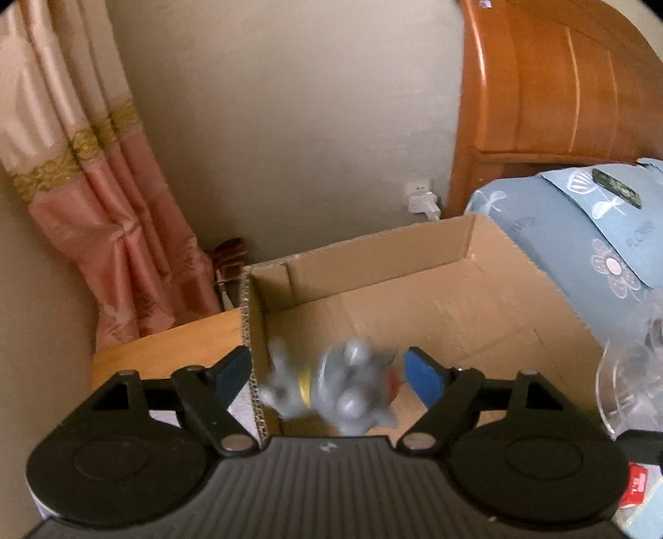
the wooden headboard range from camera (mm) = 515
can see the open cardboard box = yes
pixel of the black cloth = not in this picture
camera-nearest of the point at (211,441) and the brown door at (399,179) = no brown door visible
distance the pink curtain at (95,232) to the point at (144,343) (mm) = 246
measured distance the point at (275,206) to the point at (521,192) (mm) = 636
